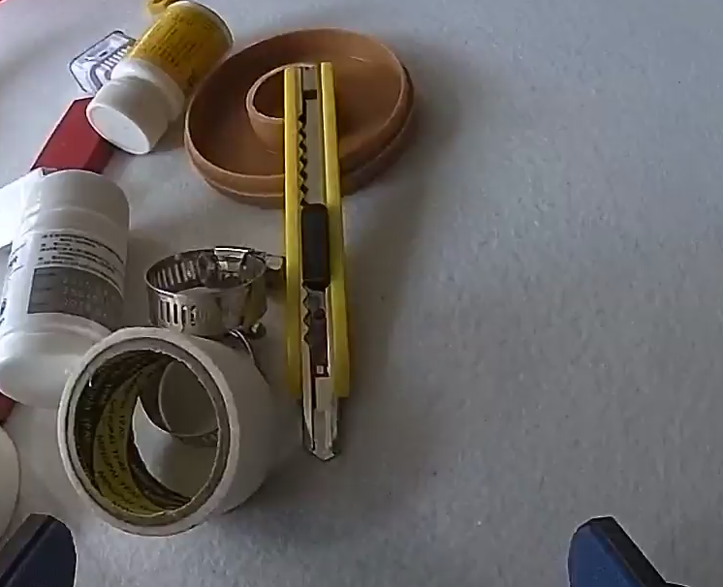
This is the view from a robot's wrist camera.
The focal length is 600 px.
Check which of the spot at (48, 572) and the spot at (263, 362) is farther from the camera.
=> The spot at (263, 362)
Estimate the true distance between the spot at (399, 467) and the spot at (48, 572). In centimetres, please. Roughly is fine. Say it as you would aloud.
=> Eight centimetres
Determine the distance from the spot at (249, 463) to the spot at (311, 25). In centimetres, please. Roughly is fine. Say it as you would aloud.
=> Nineteen centimetres
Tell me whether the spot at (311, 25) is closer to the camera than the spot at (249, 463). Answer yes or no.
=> No
